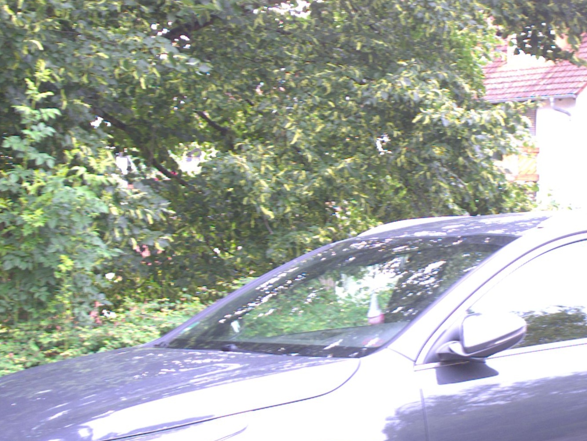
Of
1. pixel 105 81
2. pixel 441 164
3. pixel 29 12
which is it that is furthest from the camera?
pixel 441 164

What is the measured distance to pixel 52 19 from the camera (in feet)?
25.8

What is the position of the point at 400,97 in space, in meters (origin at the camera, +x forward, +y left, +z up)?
(9.44, -0.66, 0.76)

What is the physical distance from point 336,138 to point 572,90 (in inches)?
1514

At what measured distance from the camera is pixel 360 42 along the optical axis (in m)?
11.8

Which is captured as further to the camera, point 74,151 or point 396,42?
point 396,42

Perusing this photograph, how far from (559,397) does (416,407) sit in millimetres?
547

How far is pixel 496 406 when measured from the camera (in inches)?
184

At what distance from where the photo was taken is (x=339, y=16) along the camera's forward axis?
11472 millimetres

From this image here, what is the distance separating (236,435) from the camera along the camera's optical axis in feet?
14.4

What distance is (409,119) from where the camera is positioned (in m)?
9.69

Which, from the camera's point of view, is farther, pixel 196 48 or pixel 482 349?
pixel 196 48

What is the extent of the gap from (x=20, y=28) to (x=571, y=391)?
3.82 metres

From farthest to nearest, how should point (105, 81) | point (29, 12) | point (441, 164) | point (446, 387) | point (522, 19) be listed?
1. point (522, 19)
2. point (441, 164)
3. point (105, 81)
4. point (29, 12)
5. point (446, 387)

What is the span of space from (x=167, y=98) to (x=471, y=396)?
17.4 ft

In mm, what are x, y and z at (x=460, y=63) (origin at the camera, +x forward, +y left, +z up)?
(10486, -1145, 1074)

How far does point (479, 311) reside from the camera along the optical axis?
4.82 meters

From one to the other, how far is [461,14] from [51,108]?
114 inches

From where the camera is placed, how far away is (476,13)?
9839 millimetres

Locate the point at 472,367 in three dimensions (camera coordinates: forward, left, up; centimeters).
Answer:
(462, -54, -44)

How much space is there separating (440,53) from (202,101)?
73.1 inches

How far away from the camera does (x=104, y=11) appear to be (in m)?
9.06

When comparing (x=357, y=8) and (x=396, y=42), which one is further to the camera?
(x=396, y=42)
